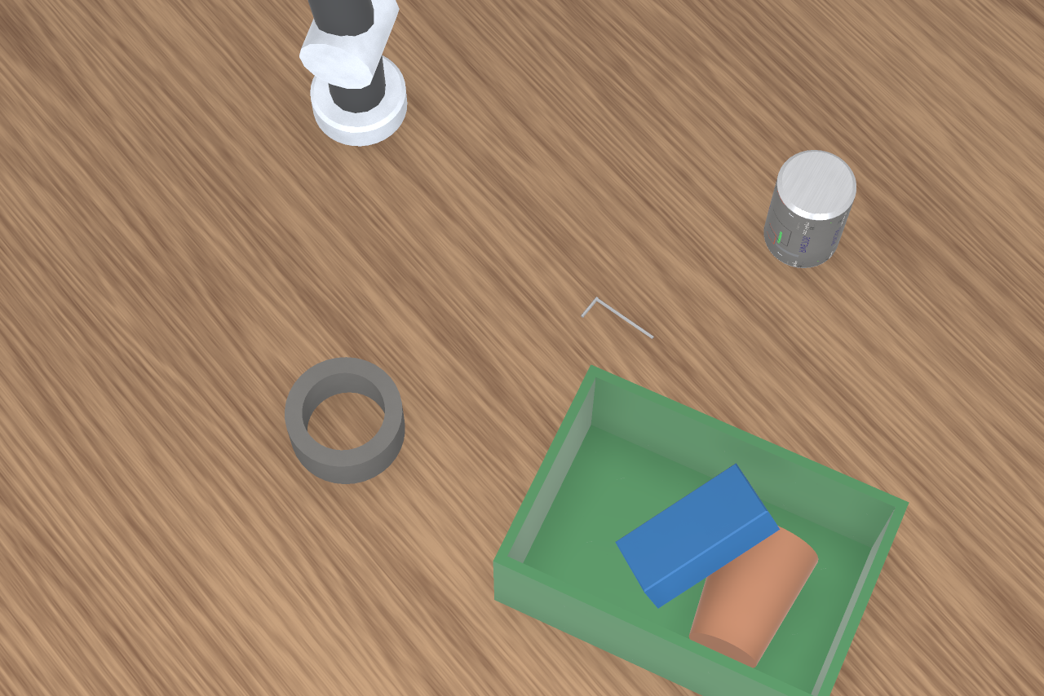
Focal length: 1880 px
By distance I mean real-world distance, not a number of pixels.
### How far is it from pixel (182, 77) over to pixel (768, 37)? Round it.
0.6 meters.

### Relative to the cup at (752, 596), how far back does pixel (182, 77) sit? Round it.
0.3 meters.

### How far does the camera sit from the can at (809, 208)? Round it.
1.7 meters.

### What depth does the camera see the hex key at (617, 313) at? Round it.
1.8 meters.

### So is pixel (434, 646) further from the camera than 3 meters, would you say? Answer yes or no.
No.

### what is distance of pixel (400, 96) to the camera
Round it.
1.9 meters.

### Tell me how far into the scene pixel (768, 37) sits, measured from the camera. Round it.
1.9 meters.

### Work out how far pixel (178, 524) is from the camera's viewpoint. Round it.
1.7 meters.

